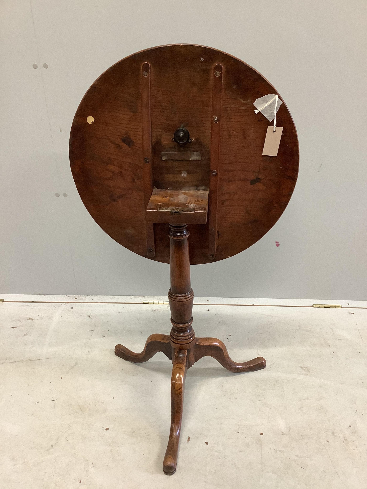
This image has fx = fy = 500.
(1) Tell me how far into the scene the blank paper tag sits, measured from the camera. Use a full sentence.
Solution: The distance from the camera to the blank paper tag is 1.36 meters.
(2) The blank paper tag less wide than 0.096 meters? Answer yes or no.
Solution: yes
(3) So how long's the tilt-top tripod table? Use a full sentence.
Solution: Physically, the tilt-top tripod table is about 1.20 meters in length.
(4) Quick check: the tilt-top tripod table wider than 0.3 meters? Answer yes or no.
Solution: yes
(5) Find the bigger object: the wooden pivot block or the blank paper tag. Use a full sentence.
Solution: When sizing up the wooden pivot block and the blank paper tag, the larger one is the wooden pivot block.
